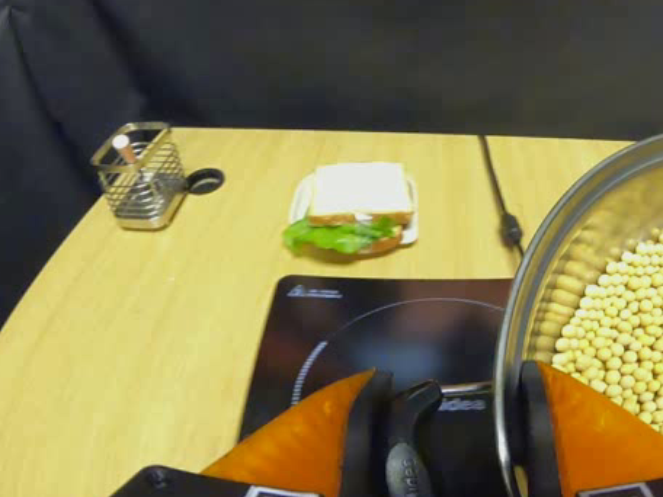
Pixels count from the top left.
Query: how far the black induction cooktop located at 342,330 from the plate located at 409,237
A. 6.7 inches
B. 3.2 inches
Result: A.
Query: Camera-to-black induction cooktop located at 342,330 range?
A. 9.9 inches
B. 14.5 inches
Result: B.
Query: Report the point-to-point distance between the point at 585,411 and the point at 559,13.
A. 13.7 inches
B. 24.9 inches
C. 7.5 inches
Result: B.
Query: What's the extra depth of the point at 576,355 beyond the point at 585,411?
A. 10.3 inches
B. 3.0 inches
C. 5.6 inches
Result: B.
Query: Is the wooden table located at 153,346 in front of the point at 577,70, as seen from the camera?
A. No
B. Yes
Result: B.
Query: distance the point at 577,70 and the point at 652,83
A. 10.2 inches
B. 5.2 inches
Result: B.
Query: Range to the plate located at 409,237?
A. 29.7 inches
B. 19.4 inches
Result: B.
